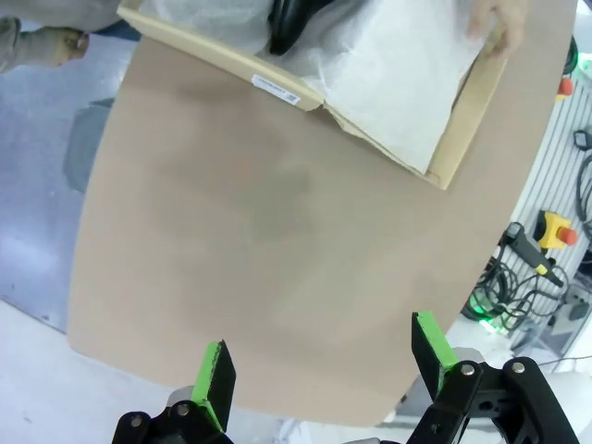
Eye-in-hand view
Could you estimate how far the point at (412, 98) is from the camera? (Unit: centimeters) 33.6 cm, roughly.
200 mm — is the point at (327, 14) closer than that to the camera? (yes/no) No.
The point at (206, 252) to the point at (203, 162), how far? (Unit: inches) Around 4.6 in.
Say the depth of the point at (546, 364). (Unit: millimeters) Around 746 mm.
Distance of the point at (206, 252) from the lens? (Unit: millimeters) It's roughly 424 mm from the lens.
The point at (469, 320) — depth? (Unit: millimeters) Close to 650 mm.
